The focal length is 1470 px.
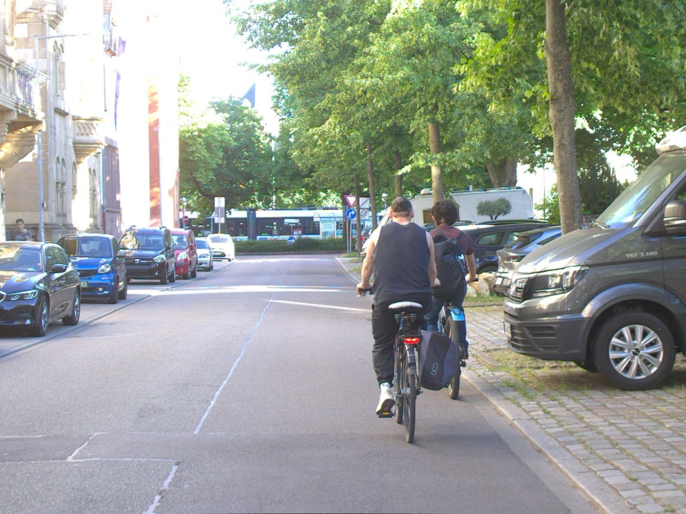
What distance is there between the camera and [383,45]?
97.6 feet

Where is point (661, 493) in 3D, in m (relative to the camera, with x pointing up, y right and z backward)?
(-1.33, 1.80, -8.33)

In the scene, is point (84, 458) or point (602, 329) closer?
point (84, 458)

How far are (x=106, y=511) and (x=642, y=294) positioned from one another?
625 centimetres

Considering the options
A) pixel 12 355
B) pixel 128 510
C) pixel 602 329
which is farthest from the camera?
pixel 12 355

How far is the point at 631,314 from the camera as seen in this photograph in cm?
1319

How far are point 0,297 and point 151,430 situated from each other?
8929 millimetres

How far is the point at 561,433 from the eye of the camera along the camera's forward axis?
10766 mm

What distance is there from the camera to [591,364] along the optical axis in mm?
12924

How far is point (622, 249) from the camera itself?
12801 mm

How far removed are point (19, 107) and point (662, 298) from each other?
21627 millimetres

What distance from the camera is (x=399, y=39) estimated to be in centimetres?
2801

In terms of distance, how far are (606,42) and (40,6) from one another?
21.6 meters

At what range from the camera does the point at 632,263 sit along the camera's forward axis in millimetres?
12818

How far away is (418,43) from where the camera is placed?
26.5 meters

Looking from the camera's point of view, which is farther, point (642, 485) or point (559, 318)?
point (559, 318)

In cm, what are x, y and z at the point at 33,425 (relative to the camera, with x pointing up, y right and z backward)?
(-135, -249, -1182)

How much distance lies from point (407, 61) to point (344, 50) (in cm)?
319

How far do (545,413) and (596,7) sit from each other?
7.11 meters

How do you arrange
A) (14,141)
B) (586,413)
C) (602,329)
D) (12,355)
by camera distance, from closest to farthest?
(586,413) < (602,329) < (12,355) < (14,141)

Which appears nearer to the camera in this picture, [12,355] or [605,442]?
[605,442]

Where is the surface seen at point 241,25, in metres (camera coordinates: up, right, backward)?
(4.56, -2.01, -29.05)

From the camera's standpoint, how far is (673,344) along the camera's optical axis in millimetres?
12829
